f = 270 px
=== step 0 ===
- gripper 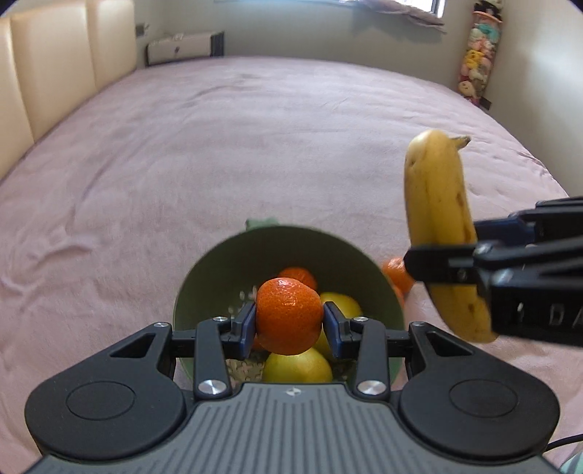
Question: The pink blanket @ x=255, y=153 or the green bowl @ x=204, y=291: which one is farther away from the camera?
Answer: pink blanket

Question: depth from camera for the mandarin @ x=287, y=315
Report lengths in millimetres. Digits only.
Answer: 132

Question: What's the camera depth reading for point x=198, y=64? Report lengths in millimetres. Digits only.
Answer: 1098

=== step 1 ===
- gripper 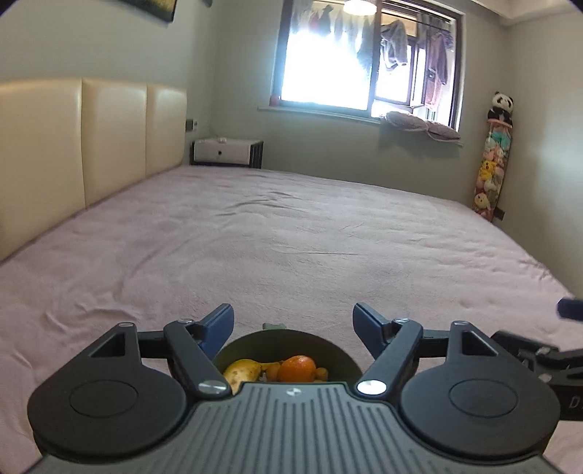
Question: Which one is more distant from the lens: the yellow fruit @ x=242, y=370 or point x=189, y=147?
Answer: point x=189, y=147

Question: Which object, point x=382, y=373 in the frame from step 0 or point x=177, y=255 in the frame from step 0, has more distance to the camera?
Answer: point x=177, y=255 in the frame from step 0

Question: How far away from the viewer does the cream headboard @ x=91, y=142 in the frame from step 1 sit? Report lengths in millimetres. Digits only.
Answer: 788

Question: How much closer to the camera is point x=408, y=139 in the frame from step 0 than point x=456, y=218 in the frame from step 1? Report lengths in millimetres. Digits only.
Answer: 592

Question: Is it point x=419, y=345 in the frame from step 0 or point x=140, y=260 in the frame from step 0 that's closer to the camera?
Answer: point x=419, y=345 in the frame from step 0

